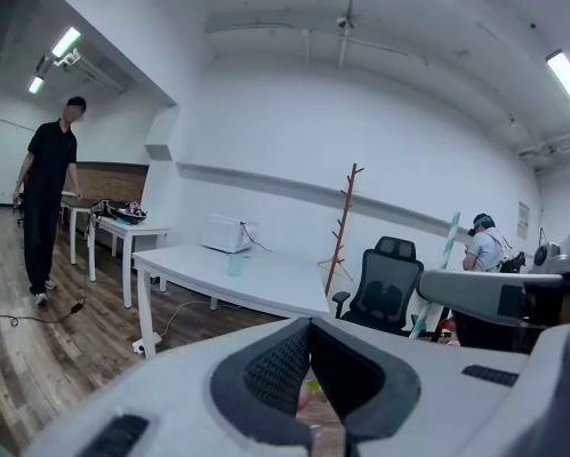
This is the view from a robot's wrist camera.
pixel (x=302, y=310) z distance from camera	0.62 m
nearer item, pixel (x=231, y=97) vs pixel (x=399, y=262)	pixel (x=399, y=262)
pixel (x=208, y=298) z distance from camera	1.88 m
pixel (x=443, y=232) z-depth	1.48 m
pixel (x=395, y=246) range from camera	1.26 m
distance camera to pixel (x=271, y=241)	1.78 m
